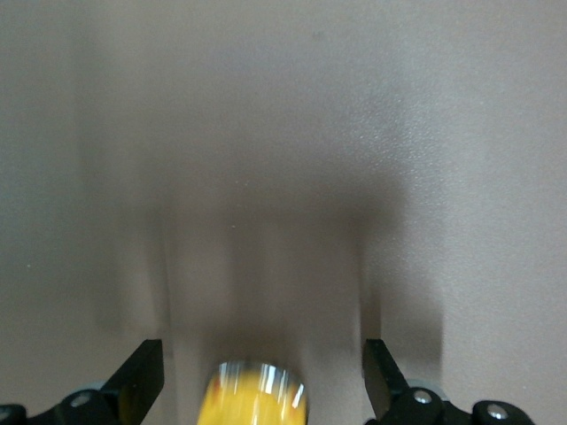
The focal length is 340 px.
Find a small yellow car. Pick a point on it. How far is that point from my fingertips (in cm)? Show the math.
Where the fingertips would meet: pixel (264, 346), depth: about 16.4 cm
Small yellow car: pixel (246, 393), depth: about 14.2 cm
Ahead = object depth - fingertip depth = 14.2 - 16.4 = -2.2 cm
Right of the fingertips: about -0.6 cm
Down from the fingertips: about 1.1 cm
Total distance = sqrt(ahead^2 + right^2 + down^2) = sqrt((-2.2)^2 + (-0.6)^2 + 1.1^2) = 2.5 cm
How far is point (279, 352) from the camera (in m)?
0.15
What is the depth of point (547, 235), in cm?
12.9
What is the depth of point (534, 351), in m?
0.14
